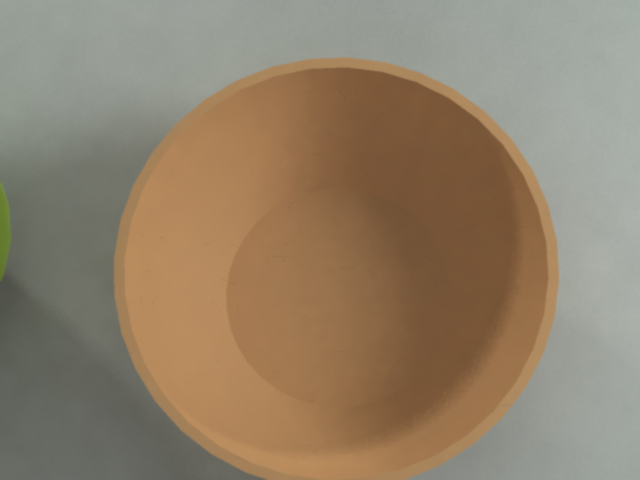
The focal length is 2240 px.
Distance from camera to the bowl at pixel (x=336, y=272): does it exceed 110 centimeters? nope
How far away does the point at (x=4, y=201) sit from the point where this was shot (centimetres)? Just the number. 63.0
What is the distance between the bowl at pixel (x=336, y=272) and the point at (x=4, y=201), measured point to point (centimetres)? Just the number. 10.0
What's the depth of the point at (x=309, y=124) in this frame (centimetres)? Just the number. 65.6
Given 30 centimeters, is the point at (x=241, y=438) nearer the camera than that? nope
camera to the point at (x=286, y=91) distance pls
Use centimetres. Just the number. 64.6
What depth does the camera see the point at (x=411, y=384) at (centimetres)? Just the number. 64.9
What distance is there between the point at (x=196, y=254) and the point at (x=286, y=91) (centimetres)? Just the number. 5.5
